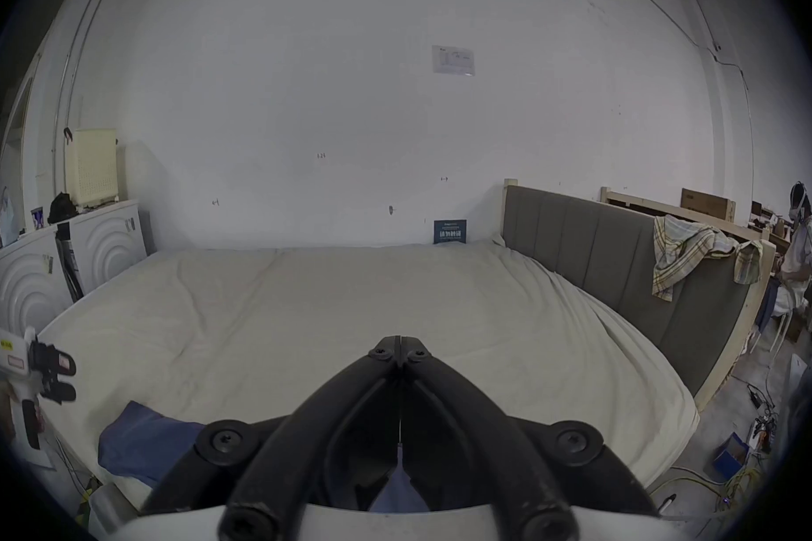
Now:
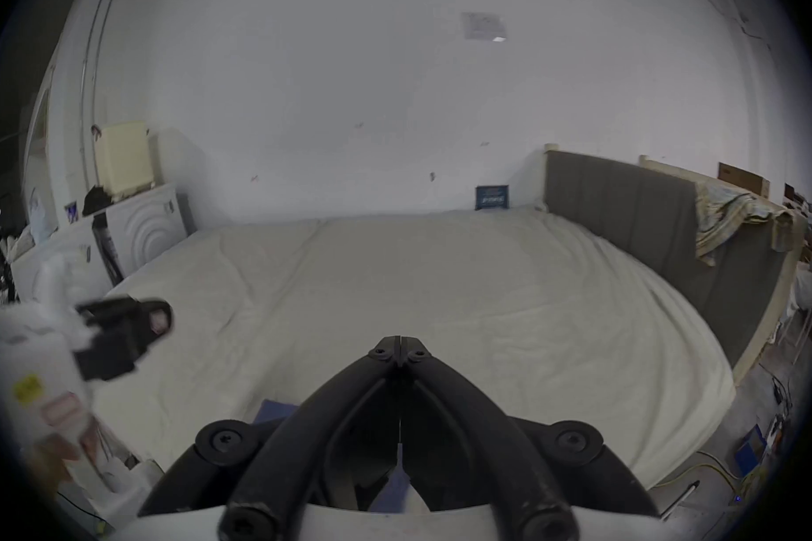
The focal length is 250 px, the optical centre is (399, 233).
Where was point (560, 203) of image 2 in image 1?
[517, 239]
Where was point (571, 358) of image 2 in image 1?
[520, 400]
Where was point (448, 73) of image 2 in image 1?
[412, 107]
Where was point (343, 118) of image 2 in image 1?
[306, 148]
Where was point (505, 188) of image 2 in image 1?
[463, 223]
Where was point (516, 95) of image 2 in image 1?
[478, 130]
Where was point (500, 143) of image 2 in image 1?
[459, 178]
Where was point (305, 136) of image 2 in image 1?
[267, 163]
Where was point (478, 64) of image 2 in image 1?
[442, 99]
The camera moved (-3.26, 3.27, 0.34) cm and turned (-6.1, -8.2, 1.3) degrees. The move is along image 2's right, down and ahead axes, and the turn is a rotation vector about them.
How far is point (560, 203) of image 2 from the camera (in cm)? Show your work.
Match in image 1: (517, 239)
Lens distortion: too large to triangulate
Estimated depth ~ 95.9 cm
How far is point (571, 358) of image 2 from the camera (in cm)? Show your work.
Match in image 1: (520, 400)
Lens distortion: too large to triangulate
Estimated depth ~ 34.1 cm
